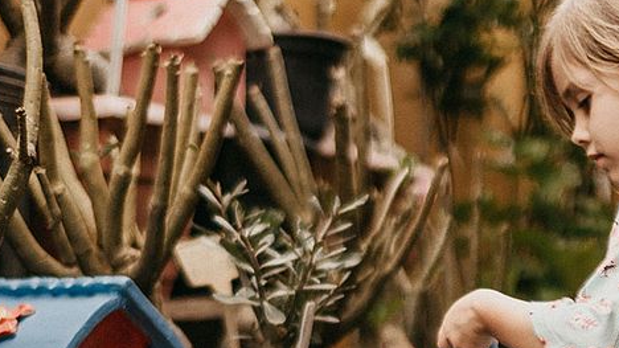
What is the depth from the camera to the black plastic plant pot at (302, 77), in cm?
337.9
